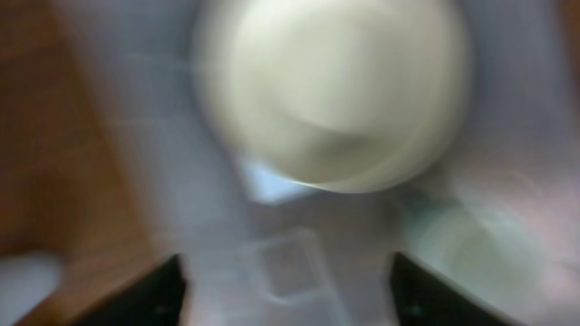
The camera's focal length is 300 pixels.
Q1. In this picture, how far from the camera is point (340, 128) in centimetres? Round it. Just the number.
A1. 29

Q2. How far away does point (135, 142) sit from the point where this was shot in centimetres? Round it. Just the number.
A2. 33

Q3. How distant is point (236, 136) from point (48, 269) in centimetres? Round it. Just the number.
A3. 29

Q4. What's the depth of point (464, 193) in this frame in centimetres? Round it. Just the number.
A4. 32

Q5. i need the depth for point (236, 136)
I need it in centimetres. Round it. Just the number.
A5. 26

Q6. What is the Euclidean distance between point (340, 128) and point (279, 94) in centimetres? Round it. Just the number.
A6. 7

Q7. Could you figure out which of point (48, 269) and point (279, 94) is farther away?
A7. point (48, 269)

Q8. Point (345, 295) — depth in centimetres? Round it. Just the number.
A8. 34

